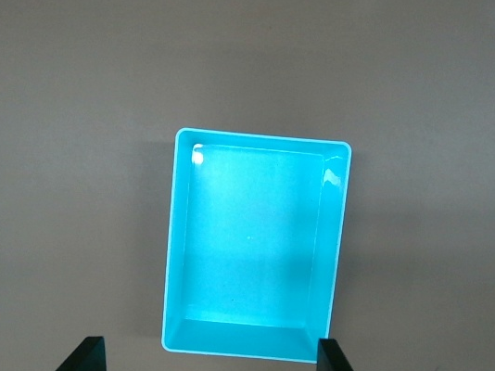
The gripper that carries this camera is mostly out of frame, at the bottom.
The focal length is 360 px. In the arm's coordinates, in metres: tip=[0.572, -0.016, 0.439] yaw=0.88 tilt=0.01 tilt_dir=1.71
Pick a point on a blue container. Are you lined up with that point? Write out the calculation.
Blue container: pixel (259, 200)
Spot straight below the gripper: (226, 239)
Gap right in the image ≈ 0.055 m
Gap up in the image ≈ 0.064 m
Image right, in the arm's axes = (cos(yaw), sin(yaw)) = (cos(0.88), sin(0.88)) = (0.637, 0.771)
Image up, in the arm's axes = (-sin(yaw), cos(yaw)) = (-0.771, 0.637)
Move = gap right · image right + gap up · image up = 0.055 · (0.637, 0.771) + 0.064 · (-0.771, 0.637) = (-0.014, 0.083) m
New position = tip + move = (0.572, -0.016) + (-0.014, 0.083) = (0.558, 0.067) m
Length of the move = √((-0.014)² + 0.083²) = 0.084 m
Lined up (within 0.02 m)? 0.084 ≥ 0.02, so no
